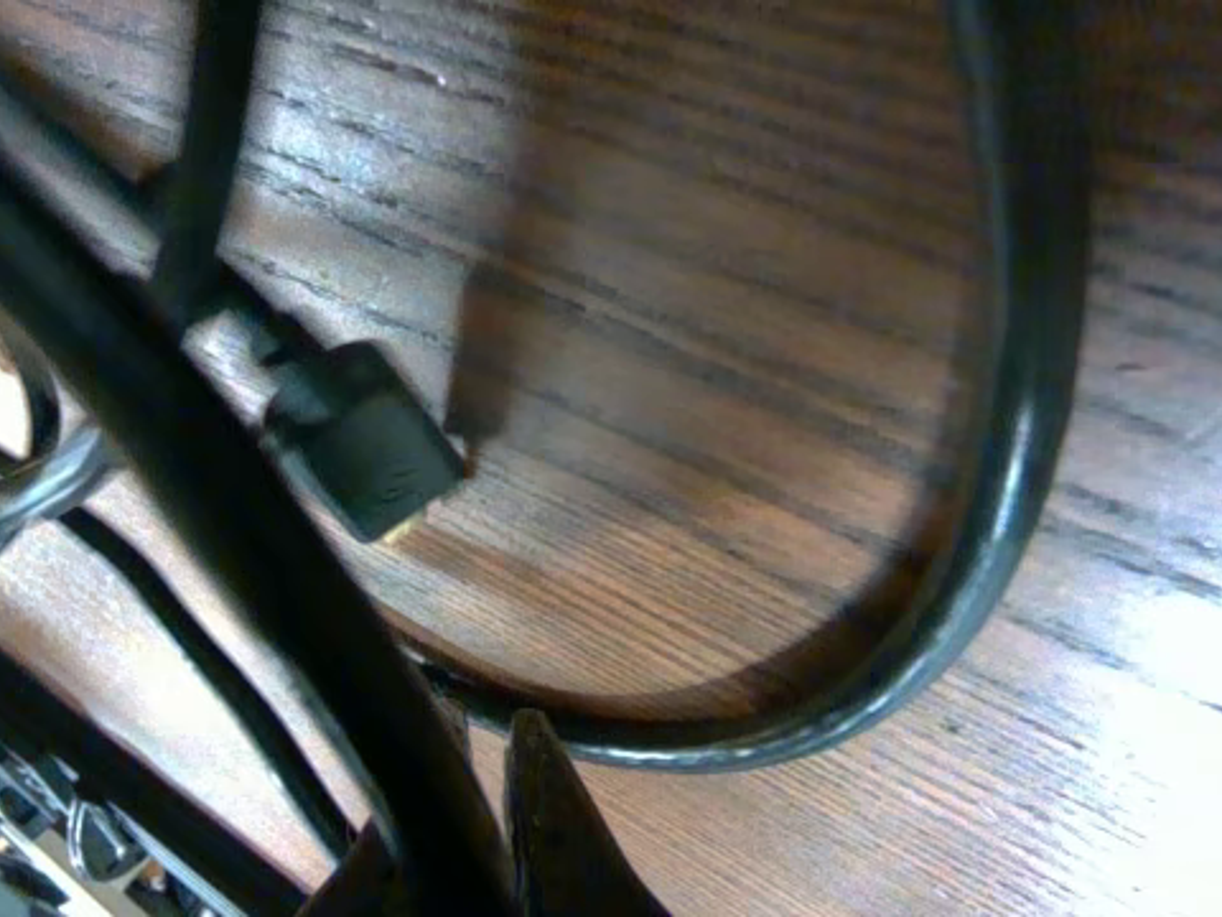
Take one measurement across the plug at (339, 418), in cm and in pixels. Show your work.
Physical span ≈ 2.1 cm
Edge pixels: (296, 360), (413, 517)
Apparent span = √((413 - 296)² + (517 - 360)²) = 196 px
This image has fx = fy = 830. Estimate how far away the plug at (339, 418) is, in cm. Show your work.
Distance = focal length × physical span / apparent span = 830 × 2.1 / 196 = 8.9 cm
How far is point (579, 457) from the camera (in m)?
0.09
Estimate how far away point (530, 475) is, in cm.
9.4
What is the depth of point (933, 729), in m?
0.08
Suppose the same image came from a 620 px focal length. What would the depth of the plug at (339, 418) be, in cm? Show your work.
Distance = focal length × physical span / apparent span = 620 × 2.1 / 196 = 6.6 cm
